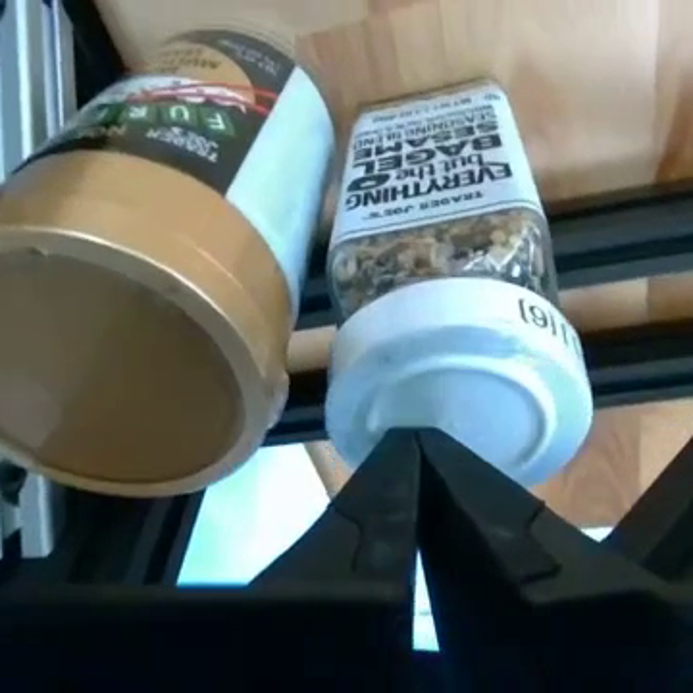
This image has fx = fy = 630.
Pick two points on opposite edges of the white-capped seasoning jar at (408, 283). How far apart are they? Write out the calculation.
True span ≈ 4.2 cm
Opposite edges: (329, 282), (554, 285)
Apparent span = √((554 − 329)² + (285 − 282)²) = 225 px
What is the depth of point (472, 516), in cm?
7.3
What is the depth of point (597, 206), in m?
0.18
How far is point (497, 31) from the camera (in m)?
0.16
